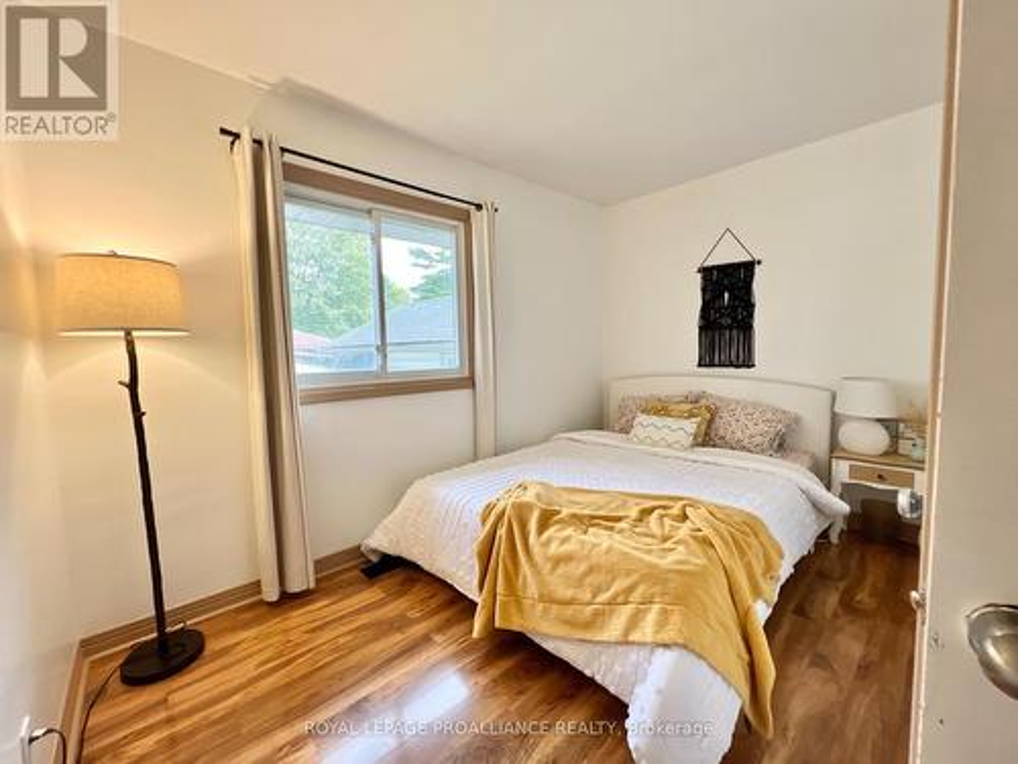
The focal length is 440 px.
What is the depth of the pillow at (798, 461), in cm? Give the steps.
Opposite edges: (779, 452), (813, 465)
True span ~ 22.6 cm
Apparent span = sqrt((813 - 779)**2 + (465 - 452)**2) = 36 px
Depth = focal length * true span / apparent span = 440 * 22.6 / 36 = 276.2 cm
